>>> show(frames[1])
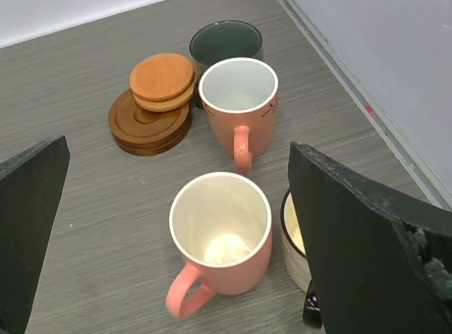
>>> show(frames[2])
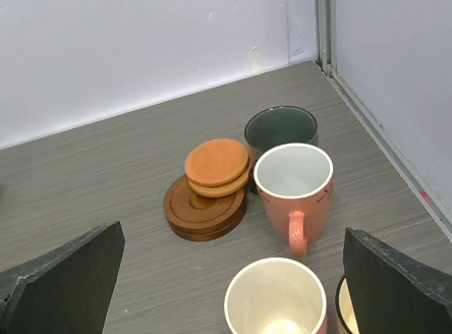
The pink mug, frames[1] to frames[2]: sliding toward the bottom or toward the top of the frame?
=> toward the bottom
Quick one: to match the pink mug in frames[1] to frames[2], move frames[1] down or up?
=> down
